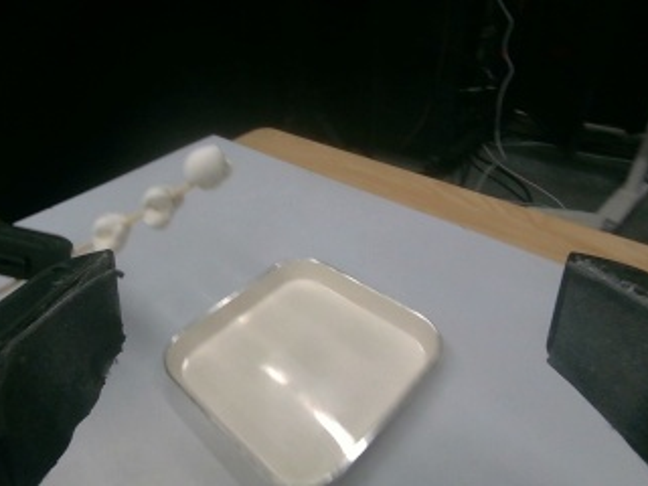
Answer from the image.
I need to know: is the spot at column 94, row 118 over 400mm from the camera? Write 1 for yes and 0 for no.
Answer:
1
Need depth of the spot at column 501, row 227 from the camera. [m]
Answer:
around 0.45m
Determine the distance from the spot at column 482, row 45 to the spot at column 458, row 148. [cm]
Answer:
around 38cm
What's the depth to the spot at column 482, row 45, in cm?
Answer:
around 165cm
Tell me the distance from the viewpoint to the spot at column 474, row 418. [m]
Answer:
around 0.27m
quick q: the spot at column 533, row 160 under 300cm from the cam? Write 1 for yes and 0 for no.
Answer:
1
